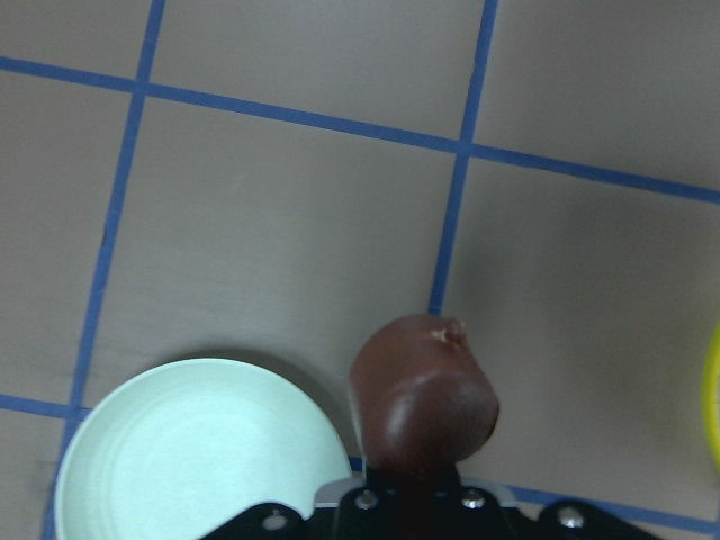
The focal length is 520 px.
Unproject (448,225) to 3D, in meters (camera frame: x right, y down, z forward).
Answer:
(0.061, -0.032, 0.383)

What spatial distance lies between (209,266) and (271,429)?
12.6 centimetres

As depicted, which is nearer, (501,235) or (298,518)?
(298,518)

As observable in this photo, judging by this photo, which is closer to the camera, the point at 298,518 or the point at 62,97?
the point at 298,518

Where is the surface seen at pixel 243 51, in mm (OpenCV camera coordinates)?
(-89, -161, 383)

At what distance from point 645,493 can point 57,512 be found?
16.31 inches

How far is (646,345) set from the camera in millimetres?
384

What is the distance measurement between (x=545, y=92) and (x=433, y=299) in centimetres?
17.4

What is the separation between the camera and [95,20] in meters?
0.382

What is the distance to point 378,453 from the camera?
126mm

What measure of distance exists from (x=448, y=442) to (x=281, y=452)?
0.912 feet

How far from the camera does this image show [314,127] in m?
0.383

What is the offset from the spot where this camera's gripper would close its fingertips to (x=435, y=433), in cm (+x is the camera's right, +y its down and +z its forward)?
(0.5, -2.0, -3.8)

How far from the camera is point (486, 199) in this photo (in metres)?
0.384

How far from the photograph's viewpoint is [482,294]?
0.383 meters

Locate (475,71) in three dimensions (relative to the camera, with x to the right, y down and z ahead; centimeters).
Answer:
(8.2, -14.7, 38.5)

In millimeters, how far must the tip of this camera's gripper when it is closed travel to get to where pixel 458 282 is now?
234

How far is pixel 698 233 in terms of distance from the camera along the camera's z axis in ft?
1.266

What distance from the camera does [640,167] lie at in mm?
386

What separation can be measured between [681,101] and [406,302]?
0.833 feet

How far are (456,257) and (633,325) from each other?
14.1 cm

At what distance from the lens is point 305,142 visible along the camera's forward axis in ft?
1.255

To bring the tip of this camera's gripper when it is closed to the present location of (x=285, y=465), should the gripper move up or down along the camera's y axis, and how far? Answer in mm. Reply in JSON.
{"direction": "down", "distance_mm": 83}

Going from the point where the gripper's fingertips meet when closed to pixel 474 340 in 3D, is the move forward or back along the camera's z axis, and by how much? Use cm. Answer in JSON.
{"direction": "forward", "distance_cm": 22.2}
